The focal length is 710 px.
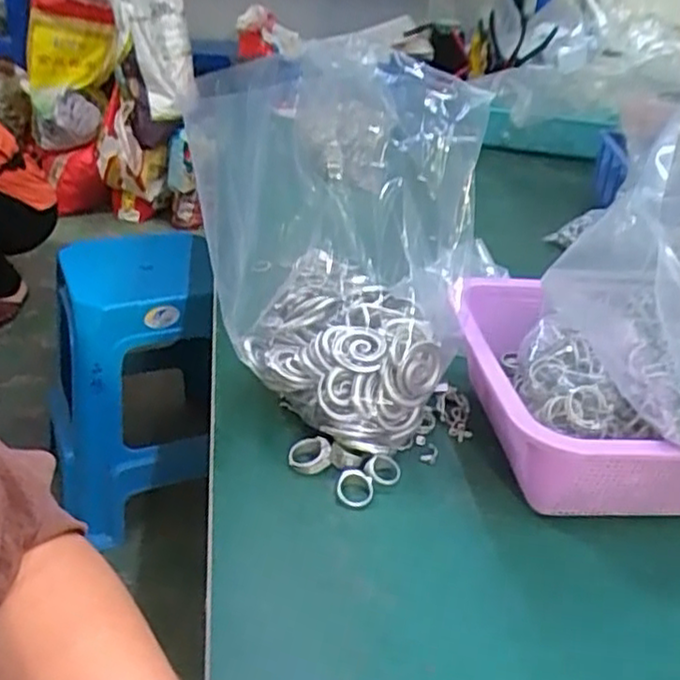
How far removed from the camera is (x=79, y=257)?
129.3cm

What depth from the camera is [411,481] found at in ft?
1.55

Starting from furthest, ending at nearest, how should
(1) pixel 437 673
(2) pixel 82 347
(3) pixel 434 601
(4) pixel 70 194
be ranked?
(4) pixel 70 194 → (2) pixel 82 347 → (3) pixel 434 601 → (1) pixel 437 673

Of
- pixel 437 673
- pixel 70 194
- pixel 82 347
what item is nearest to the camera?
pixel 437 673

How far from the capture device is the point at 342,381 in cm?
47.0

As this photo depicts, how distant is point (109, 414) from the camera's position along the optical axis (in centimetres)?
124.2

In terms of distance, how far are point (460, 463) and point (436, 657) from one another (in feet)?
0.53

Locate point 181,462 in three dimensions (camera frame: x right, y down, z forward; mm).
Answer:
(-276, 213, 1235)

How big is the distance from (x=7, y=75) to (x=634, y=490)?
8.168ft

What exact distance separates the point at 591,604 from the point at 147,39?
2169 mm

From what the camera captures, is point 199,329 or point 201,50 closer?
point 199,329

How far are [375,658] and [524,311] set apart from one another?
30.9 centimetres

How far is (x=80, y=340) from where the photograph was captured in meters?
1.19

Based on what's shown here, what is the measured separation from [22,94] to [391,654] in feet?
8.19

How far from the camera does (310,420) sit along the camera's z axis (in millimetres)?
486

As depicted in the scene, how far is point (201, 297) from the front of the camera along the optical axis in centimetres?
120.1

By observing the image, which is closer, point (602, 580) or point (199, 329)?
point (602, 580)

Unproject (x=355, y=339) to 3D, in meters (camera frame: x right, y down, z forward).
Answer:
(0.010, 0.000, 0.481)

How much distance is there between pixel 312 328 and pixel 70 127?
2.18 meters

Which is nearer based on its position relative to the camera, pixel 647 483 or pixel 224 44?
pixel 647 483

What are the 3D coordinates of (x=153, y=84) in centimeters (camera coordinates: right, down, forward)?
(-58.6, -80.1, 222.6)

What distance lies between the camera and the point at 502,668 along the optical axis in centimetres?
35.8

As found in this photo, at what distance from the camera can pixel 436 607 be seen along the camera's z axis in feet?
1.26
